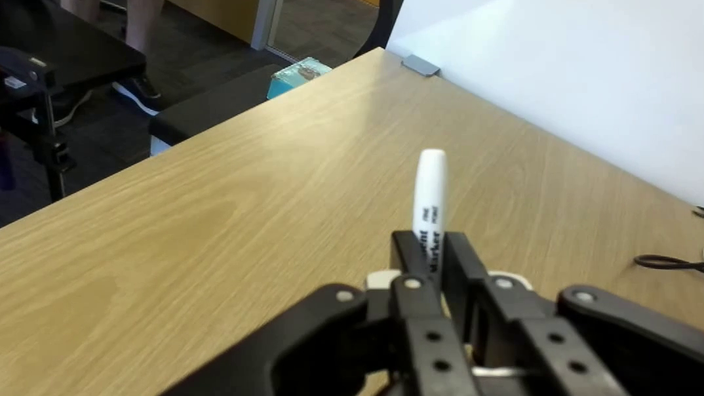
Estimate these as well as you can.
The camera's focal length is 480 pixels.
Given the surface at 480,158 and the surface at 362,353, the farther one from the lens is the surface at 480,158.
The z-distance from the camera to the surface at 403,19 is 85 centimetres.
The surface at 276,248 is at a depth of 39 centimetres.
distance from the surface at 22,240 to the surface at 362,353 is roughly 30 centimetres
